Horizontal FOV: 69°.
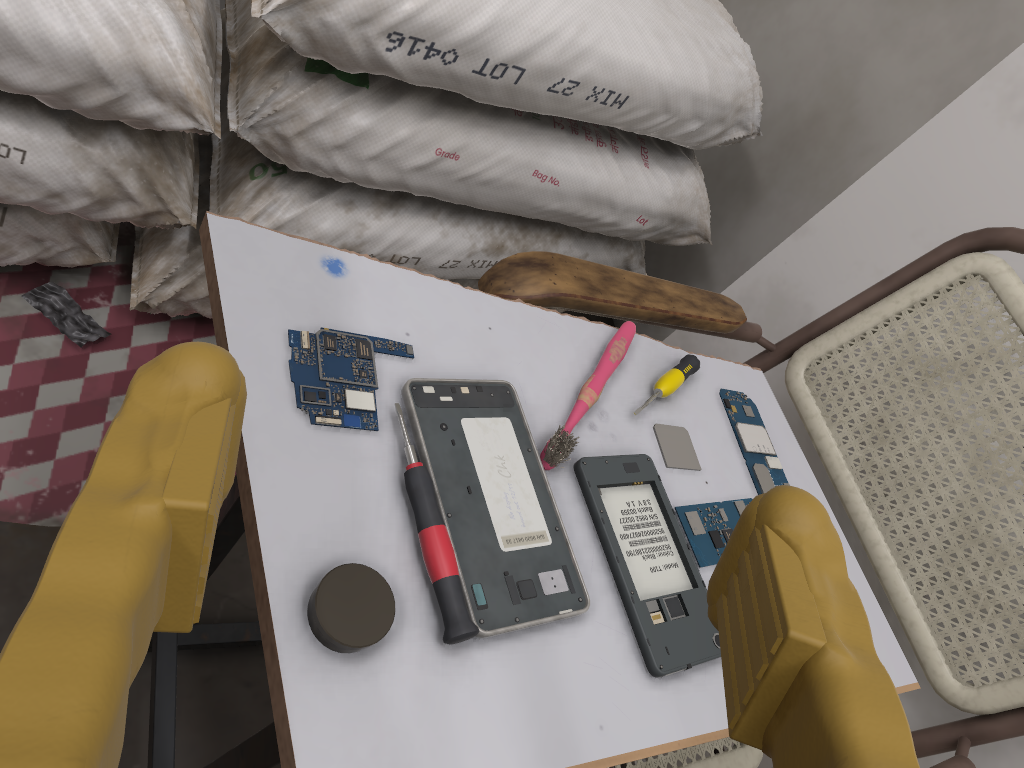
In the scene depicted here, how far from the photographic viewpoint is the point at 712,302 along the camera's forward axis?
800 mm

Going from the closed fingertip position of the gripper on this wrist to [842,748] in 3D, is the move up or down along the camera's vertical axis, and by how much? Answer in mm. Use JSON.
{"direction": "down", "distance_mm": 25}

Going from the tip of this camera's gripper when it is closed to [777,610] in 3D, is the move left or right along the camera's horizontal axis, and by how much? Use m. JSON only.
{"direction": "right", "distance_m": 0.042}

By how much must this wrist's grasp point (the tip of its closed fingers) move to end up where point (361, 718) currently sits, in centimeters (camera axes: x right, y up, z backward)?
(-6.1, -12.4, -18.1)

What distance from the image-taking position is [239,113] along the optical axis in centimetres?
83.9

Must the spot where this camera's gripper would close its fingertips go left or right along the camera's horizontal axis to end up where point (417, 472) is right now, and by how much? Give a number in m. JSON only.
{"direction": "left", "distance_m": 0.045}

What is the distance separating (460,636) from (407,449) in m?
0.100

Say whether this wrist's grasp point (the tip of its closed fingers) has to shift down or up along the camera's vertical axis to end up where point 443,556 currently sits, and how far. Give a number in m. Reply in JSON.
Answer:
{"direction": "down", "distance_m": 0.065}

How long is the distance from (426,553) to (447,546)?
1.1cm

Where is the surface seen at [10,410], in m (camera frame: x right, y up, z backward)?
(-0.649, -0.034, -0.961)

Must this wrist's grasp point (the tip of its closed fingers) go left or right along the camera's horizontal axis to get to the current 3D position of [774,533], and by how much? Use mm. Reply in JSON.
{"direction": "right", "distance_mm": 48}

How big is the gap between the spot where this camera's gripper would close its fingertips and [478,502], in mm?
272

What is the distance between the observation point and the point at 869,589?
1.874 feet

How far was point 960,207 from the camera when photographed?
0.879 meters

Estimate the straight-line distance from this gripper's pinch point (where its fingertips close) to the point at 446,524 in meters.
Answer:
0.254

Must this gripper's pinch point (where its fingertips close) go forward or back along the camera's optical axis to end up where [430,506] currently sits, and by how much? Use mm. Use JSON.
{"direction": "forward", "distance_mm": 239}

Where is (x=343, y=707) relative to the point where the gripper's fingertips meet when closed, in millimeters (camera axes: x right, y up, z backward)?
(-68, -118, -179)

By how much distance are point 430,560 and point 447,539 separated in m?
0.013

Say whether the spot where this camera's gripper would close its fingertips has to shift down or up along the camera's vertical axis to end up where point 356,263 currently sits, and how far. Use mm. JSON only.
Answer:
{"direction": "up", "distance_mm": 92}

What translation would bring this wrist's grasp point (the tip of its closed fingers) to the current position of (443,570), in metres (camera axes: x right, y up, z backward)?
(-0.030, -0.071, -0.224)
